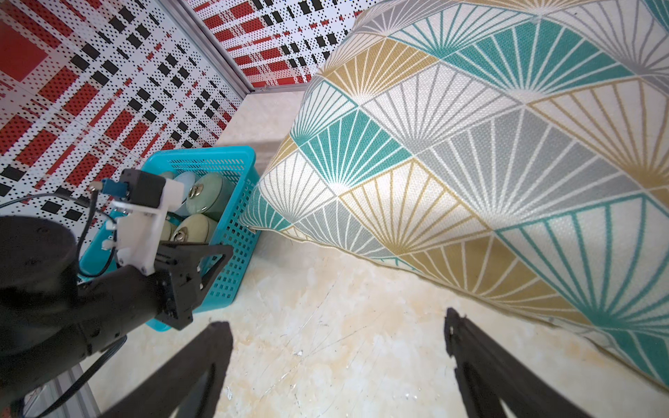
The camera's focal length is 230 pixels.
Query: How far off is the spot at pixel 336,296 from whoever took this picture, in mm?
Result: 319
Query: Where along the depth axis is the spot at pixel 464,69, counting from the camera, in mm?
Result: 180
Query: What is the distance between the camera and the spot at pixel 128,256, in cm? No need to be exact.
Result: 23
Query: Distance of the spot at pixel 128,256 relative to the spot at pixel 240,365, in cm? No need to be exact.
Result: 20
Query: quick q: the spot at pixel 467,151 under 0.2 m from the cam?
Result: Yes.
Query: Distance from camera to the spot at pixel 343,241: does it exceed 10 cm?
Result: Yes.
